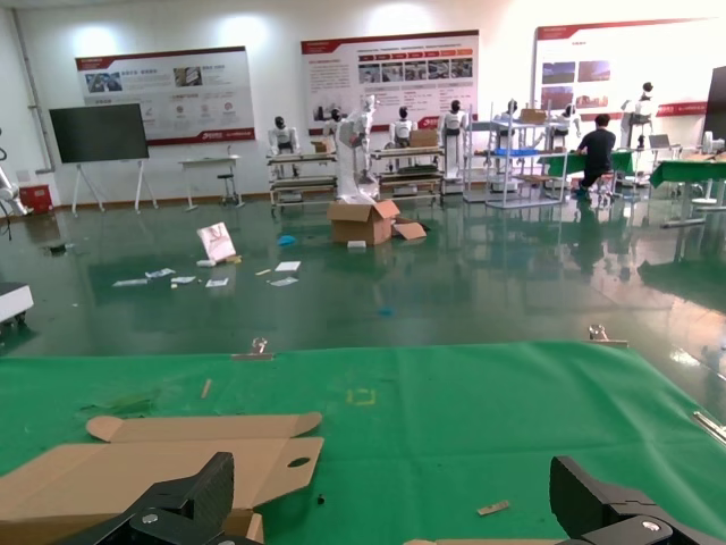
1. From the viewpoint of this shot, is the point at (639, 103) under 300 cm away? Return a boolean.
False
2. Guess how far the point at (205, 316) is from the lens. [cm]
Somewhere near 302.5 cm.
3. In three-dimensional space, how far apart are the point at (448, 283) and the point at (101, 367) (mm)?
Approximately 2929 mm.
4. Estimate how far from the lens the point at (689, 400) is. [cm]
It's roughly 57.0 cm from the lens.
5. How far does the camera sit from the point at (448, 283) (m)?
I'd say 3.464 m.
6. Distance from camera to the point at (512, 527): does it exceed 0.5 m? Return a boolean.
False
